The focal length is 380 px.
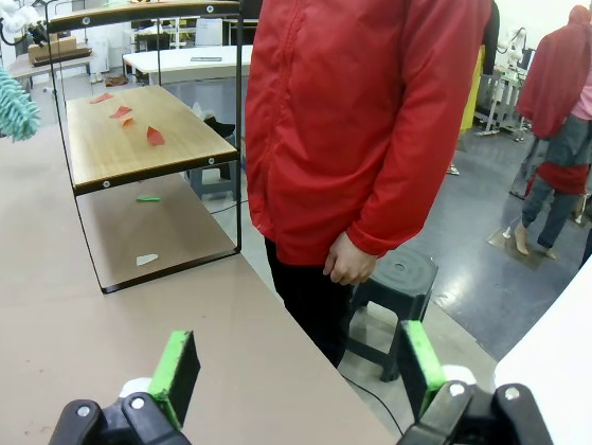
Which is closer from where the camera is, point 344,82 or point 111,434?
point 111,434

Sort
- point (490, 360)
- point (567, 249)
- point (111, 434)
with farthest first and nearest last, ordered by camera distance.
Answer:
point (567, 249) → point (490, 360) → point (111, 434)

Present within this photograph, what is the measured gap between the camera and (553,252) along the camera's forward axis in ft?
7.38

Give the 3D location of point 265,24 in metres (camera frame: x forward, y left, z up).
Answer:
(0.582, 0.049, 0.333)

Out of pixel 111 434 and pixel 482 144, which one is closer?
pixel 111 434

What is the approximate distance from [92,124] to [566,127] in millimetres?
2208

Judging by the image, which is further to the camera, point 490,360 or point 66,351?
point 490,360

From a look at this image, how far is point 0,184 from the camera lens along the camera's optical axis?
26.15 inches

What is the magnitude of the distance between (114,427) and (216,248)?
1.598ft

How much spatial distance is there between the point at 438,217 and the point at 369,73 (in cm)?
218.1

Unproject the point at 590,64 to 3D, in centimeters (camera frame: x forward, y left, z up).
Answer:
(147.9, -159.0, 85.0)

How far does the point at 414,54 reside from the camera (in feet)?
1.45

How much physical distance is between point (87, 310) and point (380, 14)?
0.53 m

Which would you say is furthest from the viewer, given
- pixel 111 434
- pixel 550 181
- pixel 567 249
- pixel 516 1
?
pixel 516 1

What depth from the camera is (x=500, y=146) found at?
395.3 centimetres

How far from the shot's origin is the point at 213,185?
229.6cm

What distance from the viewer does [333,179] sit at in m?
0.56

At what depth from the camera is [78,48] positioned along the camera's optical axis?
6.773 ft

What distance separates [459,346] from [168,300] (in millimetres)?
1472

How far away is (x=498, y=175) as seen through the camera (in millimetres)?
3214

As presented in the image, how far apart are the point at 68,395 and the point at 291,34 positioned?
55.9 centimetres

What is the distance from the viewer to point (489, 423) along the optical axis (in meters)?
0.08

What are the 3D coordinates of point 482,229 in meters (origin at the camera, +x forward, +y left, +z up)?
(2.412, -1.282, -0.045)
